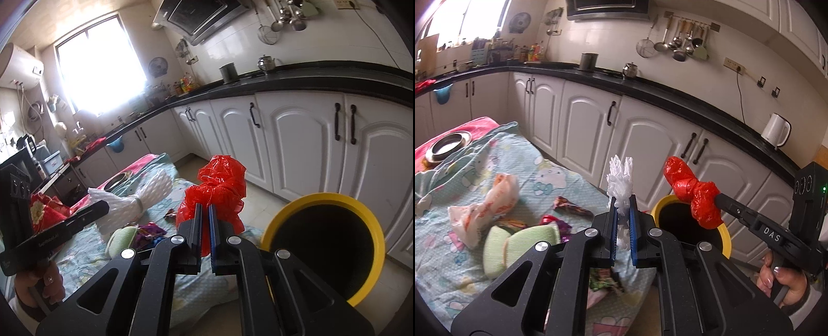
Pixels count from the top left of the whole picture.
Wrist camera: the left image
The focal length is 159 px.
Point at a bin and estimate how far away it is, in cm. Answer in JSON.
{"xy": [325, 198], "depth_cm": 28.2}
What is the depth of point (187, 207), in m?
0.138
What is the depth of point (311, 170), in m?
0.569
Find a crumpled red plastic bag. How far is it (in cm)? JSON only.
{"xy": [219, 186], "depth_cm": 14.4}
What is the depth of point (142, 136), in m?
1.592
